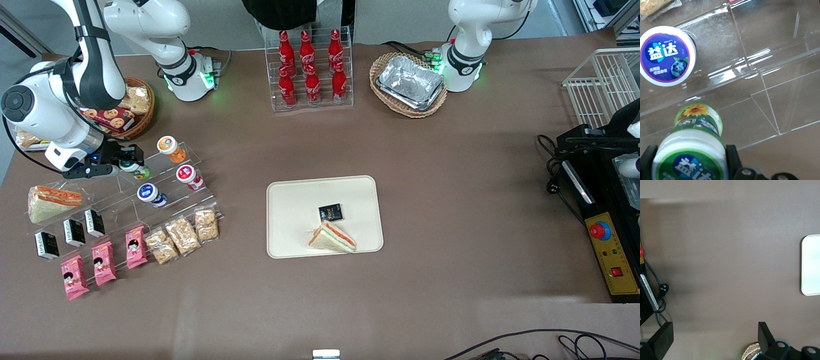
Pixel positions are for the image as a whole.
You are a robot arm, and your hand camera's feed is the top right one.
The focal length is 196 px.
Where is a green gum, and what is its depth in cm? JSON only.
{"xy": [689, 168], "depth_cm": 12.4}
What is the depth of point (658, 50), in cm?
17.4
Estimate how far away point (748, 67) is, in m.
0.343
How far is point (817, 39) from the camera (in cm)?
31.4
